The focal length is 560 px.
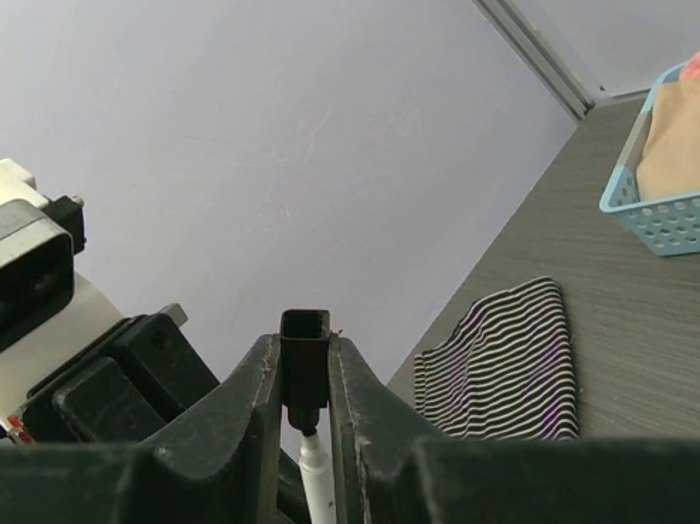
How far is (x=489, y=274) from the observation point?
2.569ft

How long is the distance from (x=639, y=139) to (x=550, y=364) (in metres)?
0.248

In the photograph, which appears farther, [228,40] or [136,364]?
[228,40]

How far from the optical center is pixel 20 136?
2.113 feet

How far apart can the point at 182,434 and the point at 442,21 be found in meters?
0.852

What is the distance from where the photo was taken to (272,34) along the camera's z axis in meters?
0.742

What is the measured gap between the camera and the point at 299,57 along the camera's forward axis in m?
0.759

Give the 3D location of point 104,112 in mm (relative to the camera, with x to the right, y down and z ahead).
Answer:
(-307, -186, 676)

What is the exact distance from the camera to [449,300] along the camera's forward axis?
32.10 inches

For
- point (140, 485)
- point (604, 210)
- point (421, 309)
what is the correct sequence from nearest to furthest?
point (140, 485), point (604, 210), point (421, 309)

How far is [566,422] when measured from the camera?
501mm

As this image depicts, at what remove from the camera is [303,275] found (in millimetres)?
792

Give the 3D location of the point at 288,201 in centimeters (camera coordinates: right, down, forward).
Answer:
(-8.7, -8.3, 77.4)

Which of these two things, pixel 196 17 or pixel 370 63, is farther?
pixel 370 63

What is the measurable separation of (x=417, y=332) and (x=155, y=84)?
51.2cm

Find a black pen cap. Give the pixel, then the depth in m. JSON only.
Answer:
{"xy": [303, 370], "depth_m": 0.136}

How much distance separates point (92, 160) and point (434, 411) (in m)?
0.519

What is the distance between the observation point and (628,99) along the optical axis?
0.831 metres
